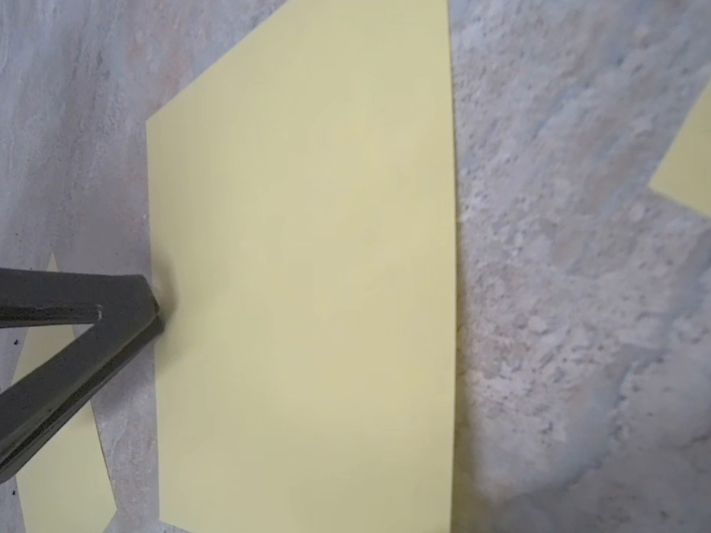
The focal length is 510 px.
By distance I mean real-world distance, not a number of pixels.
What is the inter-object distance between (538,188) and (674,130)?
0.023 m

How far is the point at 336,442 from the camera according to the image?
12.6 centimetres

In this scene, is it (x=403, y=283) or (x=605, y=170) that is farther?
(x=403, y=283)

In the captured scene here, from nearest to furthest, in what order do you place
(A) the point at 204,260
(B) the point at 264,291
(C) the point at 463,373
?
(C) the point at 463,373 → (B) the point at 264,291 → (A) the point at 204,260

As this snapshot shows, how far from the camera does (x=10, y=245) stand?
38.3 centimetres

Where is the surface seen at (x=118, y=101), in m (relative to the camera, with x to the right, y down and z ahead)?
(-0.100, -0.064, 0.246)

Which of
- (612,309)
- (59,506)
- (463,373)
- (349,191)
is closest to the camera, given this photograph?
(612,309)

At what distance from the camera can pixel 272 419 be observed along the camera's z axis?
14.6 centimetres

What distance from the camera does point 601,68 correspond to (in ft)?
0.282

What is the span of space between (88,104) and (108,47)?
0.033 metres

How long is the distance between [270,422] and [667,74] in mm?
121

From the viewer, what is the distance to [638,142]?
3.15 inches

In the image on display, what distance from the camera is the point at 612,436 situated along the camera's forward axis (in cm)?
7.8

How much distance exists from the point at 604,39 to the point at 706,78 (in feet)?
0.060

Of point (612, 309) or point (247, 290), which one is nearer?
point (612, 309)

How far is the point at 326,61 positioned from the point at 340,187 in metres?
0.032

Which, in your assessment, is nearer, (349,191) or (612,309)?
(612,309)

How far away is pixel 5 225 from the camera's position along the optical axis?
398 mm

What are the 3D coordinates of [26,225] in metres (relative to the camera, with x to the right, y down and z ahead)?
(-0.204, -0.021, 0.354)

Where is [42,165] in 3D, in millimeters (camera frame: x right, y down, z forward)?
(-180, -52, 332)

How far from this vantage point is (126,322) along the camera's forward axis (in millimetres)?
190

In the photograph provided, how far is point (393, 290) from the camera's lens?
11.6 centimetres

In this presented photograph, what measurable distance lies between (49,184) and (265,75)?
0.213 meters
